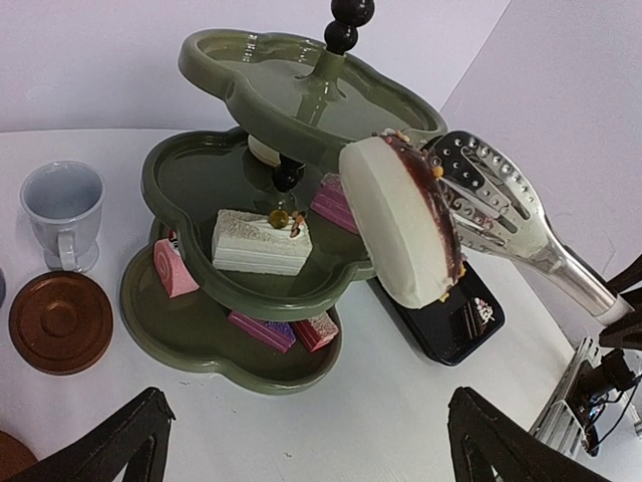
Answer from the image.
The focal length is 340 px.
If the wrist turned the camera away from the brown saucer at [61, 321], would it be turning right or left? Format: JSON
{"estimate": "right"}
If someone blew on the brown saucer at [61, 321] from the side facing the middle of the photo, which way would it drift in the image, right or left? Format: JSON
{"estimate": "left"}
